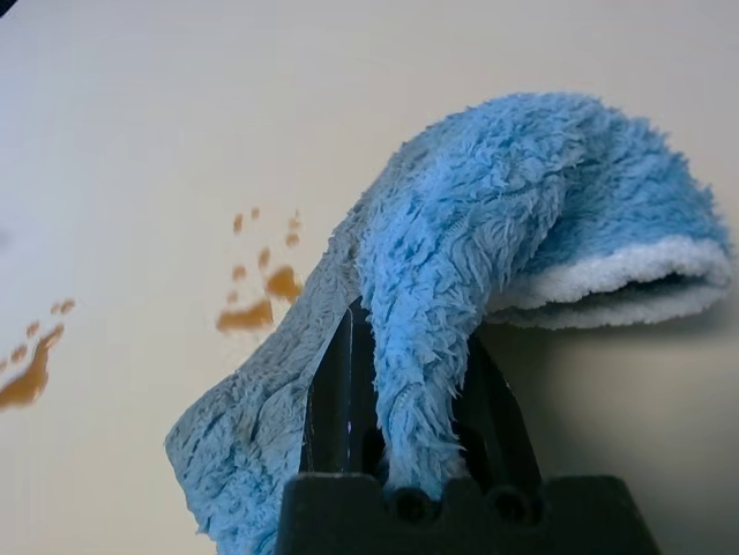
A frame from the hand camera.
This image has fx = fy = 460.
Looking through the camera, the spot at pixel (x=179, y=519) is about 16 centimetres away.
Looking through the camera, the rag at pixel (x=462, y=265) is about 9 centimetres away.
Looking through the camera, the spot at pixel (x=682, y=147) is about 15 centimetres away.
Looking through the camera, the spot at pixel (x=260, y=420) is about 11 centimetres away.
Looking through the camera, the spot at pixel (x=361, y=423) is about 8 centimetres away.
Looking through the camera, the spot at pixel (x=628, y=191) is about 10 centimetres away.
